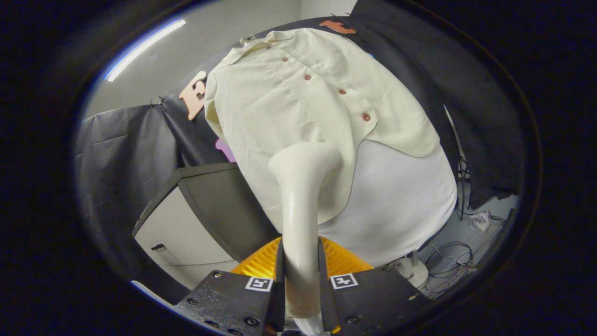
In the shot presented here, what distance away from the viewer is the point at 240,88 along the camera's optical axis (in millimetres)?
276

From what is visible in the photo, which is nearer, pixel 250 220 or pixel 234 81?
pixel 250 220

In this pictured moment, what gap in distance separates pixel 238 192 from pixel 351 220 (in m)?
0.208

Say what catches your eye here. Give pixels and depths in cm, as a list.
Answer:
- cream garment steamer [301, 200]: 13.3 cm
- white ironing board [401, 200]: 22.6 cm
- cream shirt [298, 107]: 25.8 cm

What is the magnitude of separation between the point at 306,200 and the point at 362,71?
1.042ft

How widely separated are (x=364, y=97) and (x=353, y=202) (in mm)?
223

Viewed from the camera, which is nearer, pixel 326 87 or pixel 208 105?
pixel 326 87

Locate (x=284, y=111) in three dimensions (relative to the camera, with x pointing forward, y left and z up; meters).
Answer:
(0.262, 0.032, 0.133)

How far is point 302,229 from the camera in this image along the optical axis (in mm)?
119

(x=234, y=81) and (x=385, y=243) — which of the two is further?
(x=234, y=81)

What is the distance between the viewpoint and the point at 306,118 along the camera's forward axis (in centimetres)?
25.7

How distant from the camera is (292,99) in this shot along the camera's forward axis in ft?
0.850

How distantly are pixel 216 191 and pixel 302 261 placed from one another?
0.176 meters

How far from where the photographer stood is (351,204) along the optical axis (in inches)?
9.67

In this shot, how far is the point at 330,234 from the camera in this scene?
0.249 m

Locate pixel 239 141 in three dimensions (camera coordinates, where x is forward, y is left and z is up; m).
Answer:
(0.275, 0.122, 0.074)

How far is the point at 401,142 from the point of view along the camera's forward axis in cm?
22.6

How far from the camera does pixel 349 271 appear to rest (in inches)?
2.93
